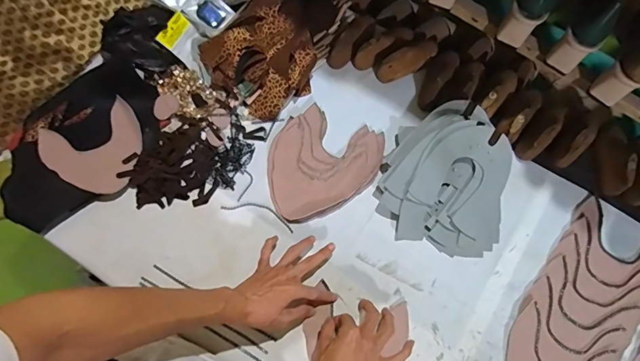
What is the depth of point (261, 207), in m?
0.678
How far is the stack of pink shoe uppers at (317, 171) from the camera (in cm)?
70.8
